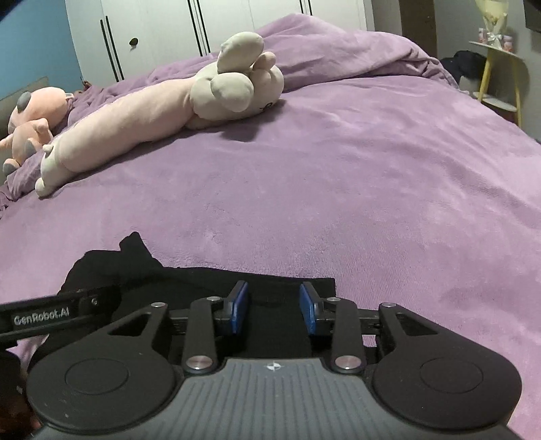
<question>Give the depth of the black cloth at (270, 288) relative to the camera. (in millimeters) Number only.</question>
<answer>135</answer>
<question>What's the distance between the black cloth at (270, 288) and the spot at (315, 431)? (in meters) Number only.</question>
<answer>0.100</answer>
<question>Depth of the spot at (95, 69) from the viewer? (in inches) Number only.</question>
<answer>58.0</answer>
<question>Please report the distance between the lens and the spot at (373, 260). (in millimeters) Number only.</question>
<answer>159</answer>
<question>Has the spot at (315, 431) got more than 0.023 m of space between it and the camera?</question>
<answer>Yes.</answer>
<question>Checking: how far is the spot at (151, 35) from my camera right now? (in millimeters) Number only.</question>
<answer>1366</answer>
